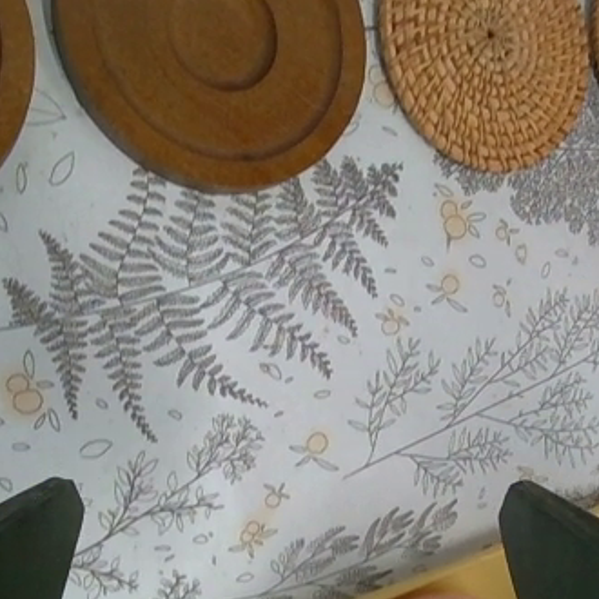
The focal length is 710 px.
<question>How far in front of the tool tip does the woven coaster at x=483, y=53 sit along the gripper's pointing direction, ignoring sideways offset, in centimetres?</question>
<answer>21.3</answer>
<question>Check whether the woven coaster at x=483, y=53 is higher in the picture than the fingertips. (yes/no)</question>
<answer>yes</answer>
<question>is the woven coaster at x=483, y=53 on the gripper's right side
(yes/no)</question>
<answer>yes</answer>
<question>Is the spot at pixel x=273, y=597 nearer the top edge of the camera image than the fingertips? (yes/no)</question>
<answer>no</answer>
